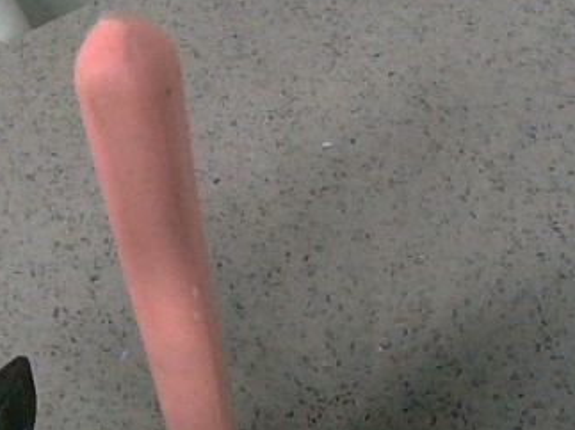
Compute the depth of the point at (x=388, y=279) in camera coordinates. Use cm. 26.1 cm
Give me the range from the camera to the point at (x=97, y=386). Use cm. 25.6 cm
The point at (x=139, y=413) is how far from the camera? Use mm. 251 mm
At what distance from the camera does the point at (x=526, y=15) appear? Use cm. 29.7 cm
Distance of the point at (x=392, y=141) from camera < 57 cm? yes
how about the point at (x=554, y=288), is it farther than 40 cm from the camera no
